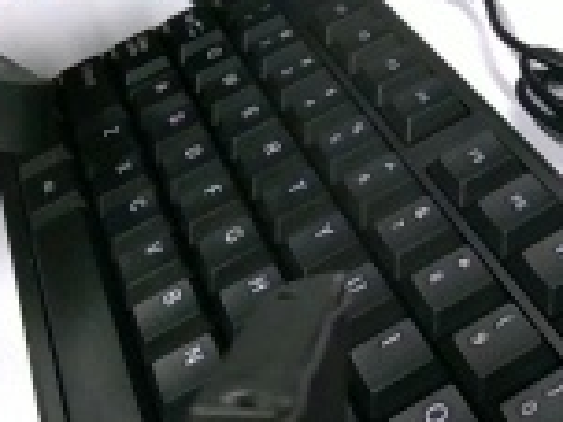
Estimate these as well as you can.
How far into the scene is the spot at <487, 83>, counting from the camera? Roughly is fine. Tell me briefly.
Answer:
The range from the camera to the spot at <487, 83> is 24 centimeters.
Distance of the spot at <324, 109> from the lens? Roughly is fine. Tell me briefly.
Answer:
Along the camera's viewing axis, the spot at <324, 109> is 22 centimeters out.
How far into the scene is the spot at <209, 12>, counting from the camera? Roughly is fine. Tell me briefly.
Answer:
The spot at <209, 12> sits 28 centimeters from the camera.
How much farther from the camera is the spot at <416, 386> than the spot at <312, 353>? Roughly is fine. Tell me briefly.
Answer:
The spot at <416, 386> is farther from the camera than the spot at <312, 353> by 7 centimeters.
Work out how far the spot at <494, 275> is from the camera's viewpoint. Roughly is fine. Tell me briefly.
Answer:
The spot at <494, 275> has a depth from the camera of 16 centimeters.
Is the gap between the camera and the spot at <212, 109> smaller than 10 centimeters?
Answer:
No.
